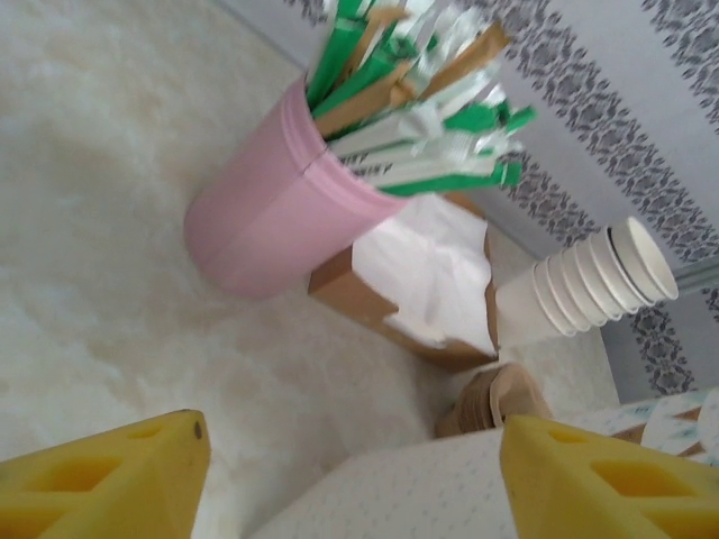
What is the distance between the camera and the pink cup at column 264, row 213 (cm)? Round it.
27 centimeters

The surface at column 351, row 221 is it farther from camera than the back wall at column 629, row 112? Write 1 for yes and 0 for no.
0

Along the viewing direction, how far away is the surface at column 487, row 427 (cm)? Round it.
37 centimeters

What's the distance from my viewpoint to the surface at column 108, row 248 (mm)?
293 millimeters

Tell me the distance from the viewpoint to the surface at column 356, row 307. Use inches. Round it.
16 inches

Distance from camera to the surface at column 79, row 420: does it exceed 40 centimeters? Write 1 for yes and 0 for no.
0

